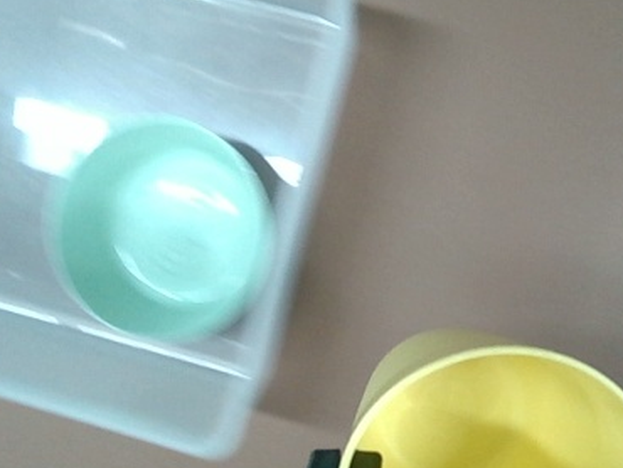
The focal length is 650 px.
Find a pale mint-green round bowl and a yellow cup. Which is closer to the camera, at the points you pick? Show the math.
Pale mint-green round bowl: at (164, 218), depth: about 39.2 cm
Yellow cup: at (507, 441), depth: about 23.1 cm
Depths: 23.1 < 39.2
Closer: yellow cup
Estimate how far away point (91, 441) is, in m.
0.406
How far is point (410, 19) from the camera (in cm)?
37.2
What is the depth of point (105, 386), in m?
0.348
